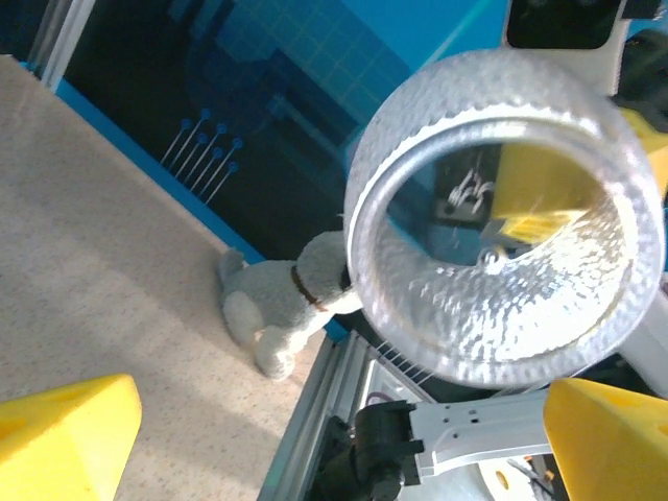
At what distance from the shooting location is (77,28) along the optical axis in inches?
26.74

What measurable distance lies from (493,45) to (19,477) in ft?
2.138

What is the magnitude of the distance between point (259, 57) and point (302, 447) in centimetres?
57.7

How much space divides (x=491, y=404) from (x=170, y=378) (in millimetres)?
359

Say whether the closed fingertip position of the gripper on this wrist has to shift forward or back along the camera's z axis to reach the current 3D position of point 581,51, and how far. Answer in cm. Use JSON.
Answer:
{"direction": "forward", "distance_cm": 7.6}

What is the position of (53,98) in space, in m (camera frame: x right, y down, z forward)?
(-0.460, -0.248, 0.660)

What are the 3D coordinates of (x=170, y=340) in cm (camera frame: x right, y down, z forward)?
(-20.1, 11.2, 49.7)

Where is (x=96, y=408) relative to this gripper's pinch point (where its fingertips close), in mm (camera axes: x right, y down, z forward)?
(-48, -3, -14)

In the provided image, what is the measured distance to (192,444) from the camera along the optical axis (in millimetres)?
427

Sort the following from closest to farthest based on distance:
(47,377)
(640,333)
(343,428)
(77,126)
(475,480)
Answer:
(640,333) → (47,377) → (343,428) → (77,126) → (475,480)

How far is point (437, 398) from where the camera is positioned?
31.44 inches

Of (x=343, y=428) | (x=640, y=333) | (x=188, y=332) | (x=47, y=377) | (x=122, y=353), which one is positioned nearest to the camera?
(x=640, y=333)

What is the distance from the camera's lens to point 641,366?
350 millimetres

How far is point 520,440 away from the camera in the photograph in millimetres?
412

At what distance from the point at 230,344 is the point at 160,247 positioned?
17.8 cm

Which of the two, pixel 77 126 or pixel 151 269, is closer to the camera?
pixel 151 269

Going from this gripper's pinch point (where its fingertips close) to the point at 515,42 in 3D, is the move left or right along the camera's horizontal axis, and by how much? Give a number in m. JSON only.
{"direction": "right", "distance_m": 0.077}

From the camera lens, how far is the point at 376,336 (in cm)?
78.1

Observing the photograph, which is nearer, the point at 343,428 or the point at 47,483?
the point at 47,483

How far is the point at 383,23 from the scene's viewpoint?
1.918 ft

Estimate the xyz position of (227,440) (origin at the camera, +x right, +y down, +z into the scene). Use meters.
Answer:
(-0.121, 0.216, 0.456)

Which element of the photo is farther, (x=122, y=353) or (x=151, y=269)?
(x=151, y=269)

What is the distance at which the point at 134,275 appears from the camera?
529 mm

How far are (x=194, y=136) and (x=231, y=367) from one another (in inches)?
16.42

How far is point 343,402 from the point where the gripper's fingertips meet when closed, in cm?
57.6

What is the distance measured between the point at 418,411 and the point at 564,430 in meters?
0.394

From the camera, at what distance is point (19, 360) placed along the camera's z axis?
372 mm
